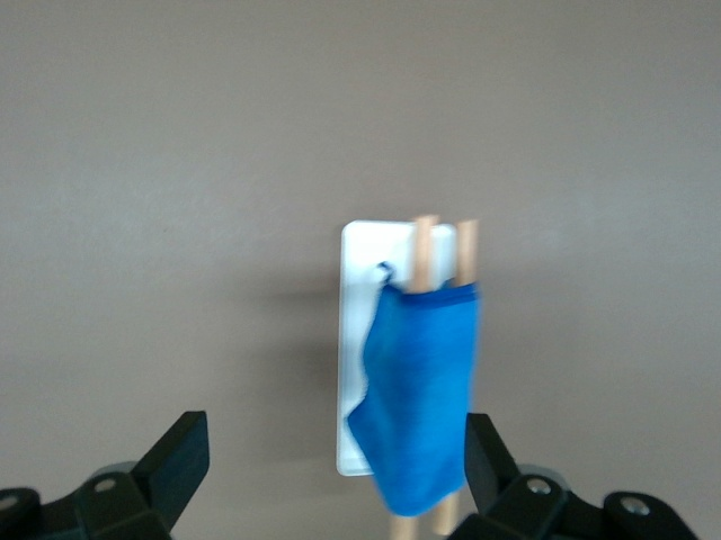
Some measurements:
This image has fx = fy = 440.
Q: Is the towel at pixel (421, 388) located on the left relative to the gripper in this image? Return JSON.
A: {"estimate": false}
Q: Along the line the hand is pointing, how far ahead of the fingertips does the rods lie, in centimeters? Return JSON.
A: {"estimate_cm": 13.1}
Q: How far ahead of your fingertips is the towel, counting only the way the gripper faces, in centimeters? Return JSON.
A: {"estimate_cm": 13.1}
